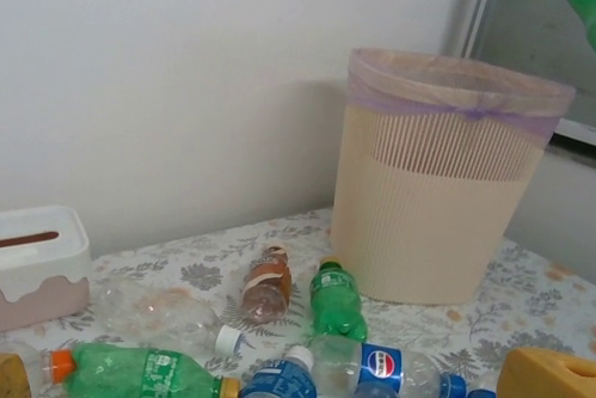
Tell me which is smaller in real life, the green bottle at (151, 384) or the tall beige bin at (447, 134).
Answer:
green bottle
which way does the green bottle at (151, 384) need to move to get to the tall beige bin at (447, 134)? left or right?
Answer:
right
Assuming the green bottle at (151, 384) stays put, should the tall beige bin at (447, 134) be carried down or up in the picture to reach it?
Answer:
down
